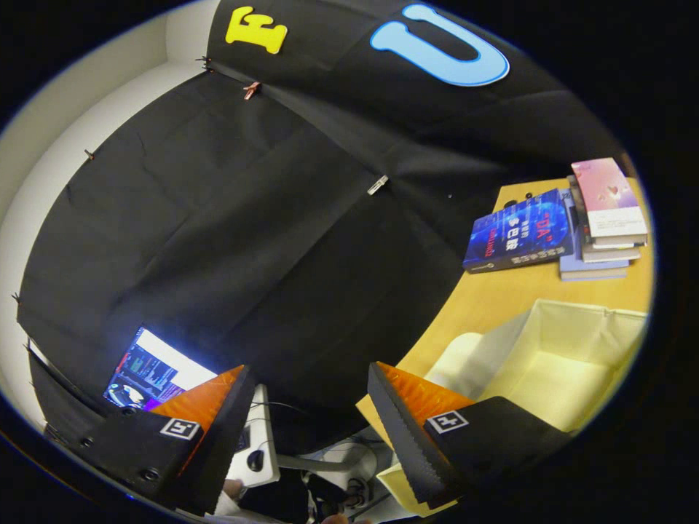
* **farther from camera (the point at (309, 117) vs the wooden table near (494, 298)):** The point at (309, 117)
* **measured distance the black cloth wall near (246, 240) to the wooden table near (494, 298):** 0.744 m
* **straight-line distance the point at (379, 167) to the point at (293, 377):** 0.987 m
